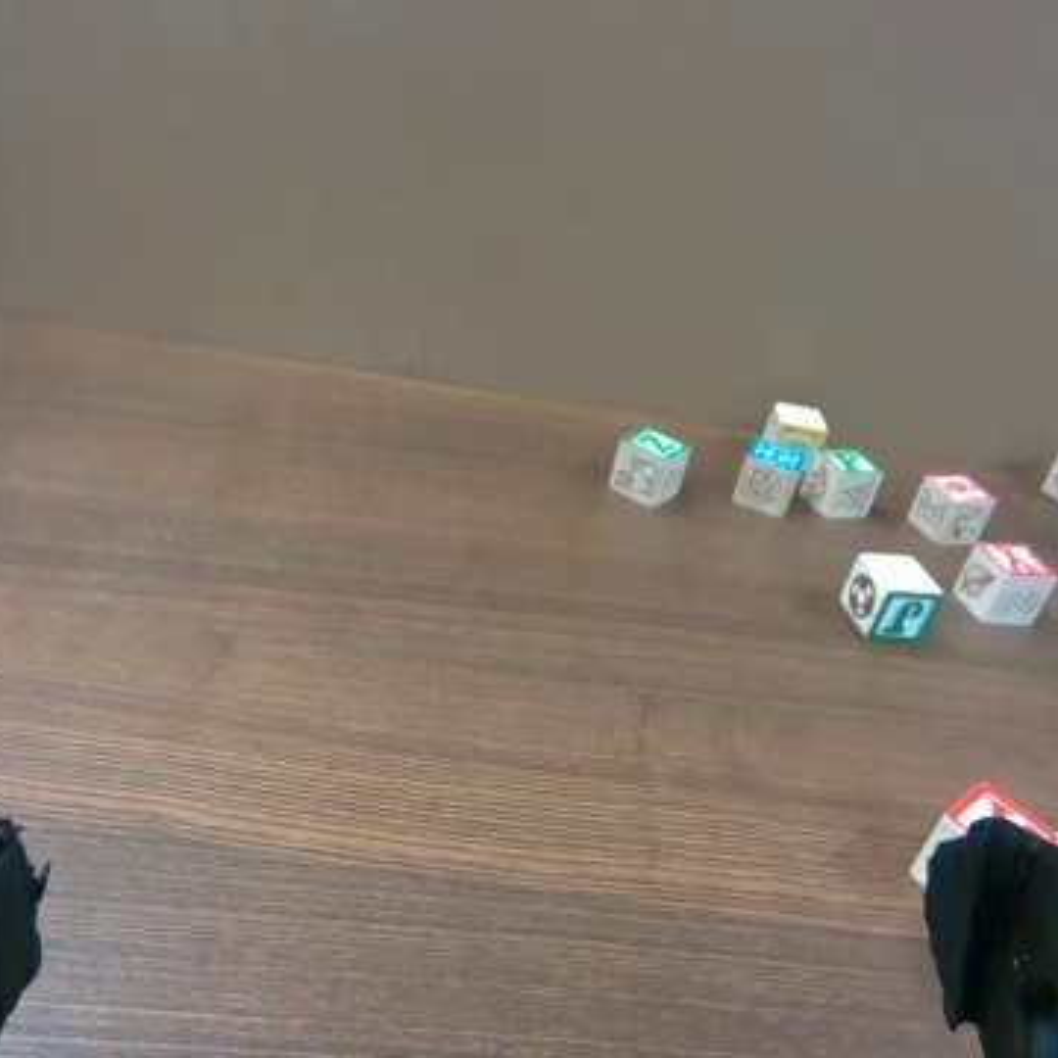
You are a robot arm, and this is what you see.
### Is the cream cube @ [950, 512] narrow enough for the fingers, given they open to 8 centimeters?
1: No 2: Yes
2

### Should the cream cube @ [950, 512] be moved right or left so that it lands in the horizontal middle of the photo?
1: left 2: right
1

